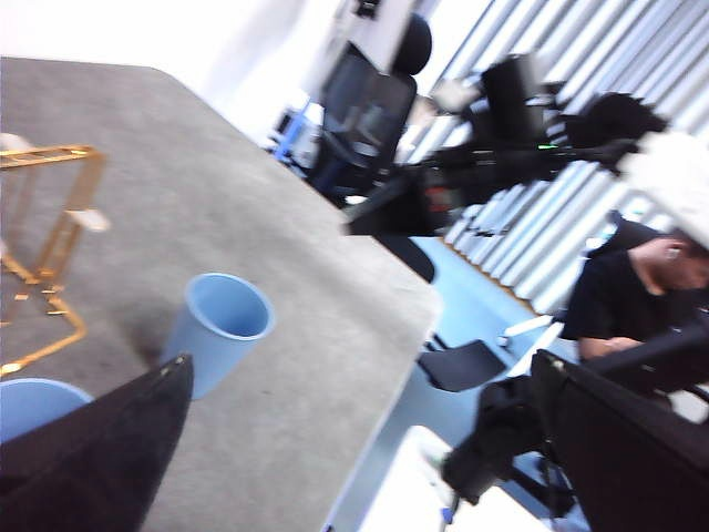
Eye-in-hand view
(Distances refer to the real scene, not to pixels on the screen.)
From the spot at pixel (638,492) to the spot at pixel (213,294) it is 445 mm.
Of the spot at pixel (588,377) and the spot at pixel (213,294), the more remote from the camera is the spot at pixel (213,294).
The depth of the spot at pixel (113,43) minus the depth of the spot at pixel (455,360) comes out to -611 mm.
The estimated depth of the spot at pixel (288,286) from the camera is 726 mm.
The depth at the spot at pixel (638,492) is 91 mm.
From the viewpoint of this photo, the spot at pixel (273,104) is 1585 mm away.
